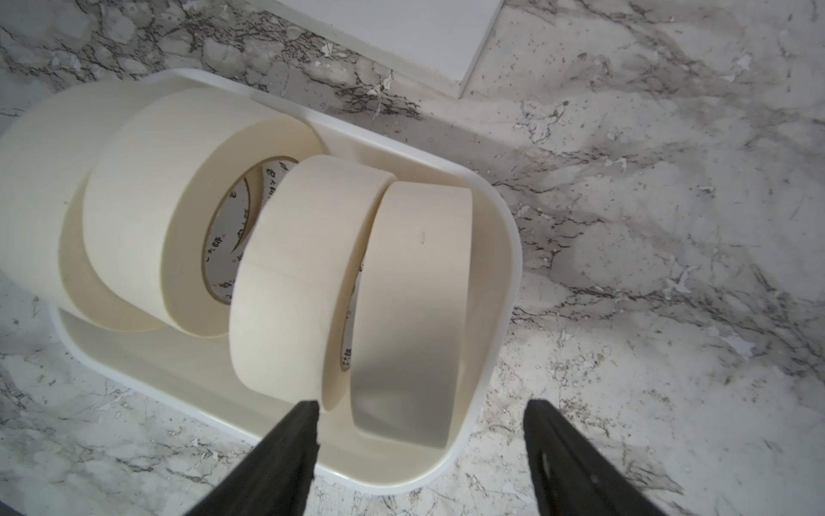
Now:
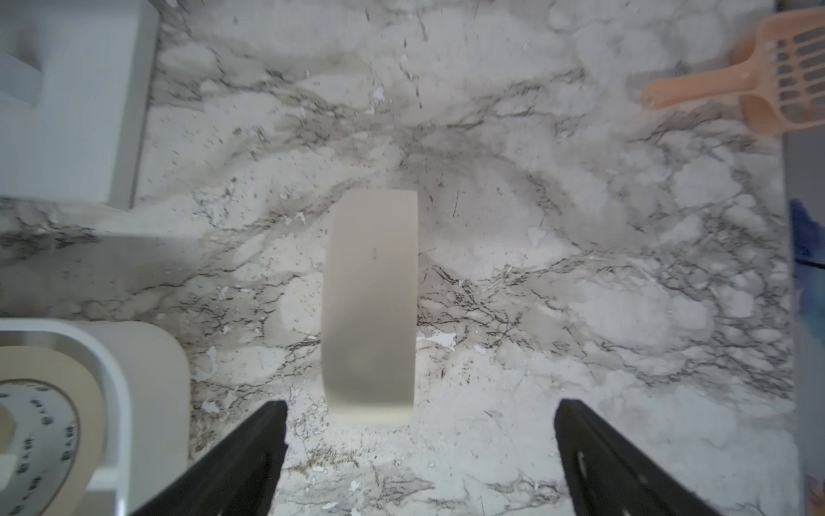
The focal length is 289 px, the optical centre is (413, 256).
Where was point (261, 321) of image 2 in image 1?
[552, 253]
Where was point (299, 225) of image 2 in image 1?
[618, 171]
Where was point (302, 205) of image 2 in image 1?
[627, 152]
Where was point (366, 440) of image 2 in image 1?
[624, 414]
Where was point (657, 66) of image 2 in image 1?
out of view
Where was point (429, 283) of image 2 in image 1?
[740, 280]
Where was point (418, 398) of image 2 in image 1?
[692, 395]
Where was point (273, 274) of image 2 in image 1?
[577, 210]
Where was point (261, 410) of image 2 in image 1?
on the gripper
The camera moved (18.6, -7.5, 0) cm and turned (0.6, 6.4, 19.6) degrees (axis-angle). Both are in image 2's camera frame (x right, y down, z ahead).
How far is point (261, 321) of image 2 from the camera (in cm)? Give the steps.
In image 1: (552, 253)
Lens distortion: small
Without the rotation = (552, 253) rotated by (-0.6, -6.4, -19.6) degrees = (507, 217)
Disparity in x = 507 − 261 = 246 px
Pixels from centre = 507 − 413 = 94 px
Depth = (focal length × move right − pixels from centre × move ahead) / disparity = (289 × 18.6 − 94 × 0) / 246 = (5375.4 − 0) / 246 = 5375.4 / 246 = 21.9 cm
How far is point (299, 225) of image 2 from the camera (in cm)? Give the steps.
In image 1: (618, 171)
Lens distortion: small
Without the rotation = (618, 171) rotated by (-0.6, -6.4, -19.6) degrees = (537, 125)
Disparity in x = 537 − 299 = 238 px
Pixels from centre = 537 − 413 = 124 px
Depth = (focal length × move right − pixels from centre × move ahead) / disparity = (289 × 18.6 − 124 × 0) / 238 = (5375.4 − 0) / 238 = 5375.4 / 238 = 22.6 cm
